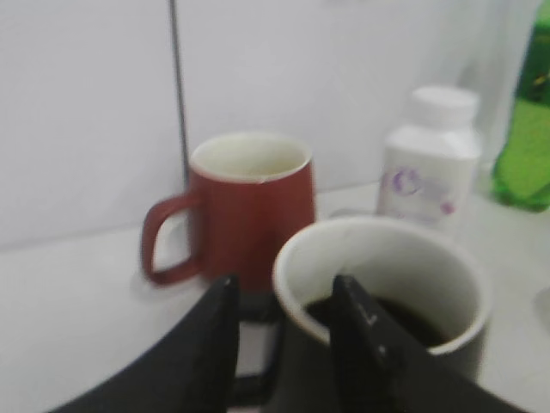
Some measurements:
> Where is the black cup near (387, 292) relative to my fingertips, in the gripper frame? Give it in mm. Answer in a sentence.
Shift 51 mm to the right, 43 mm down and 76 mm forward.
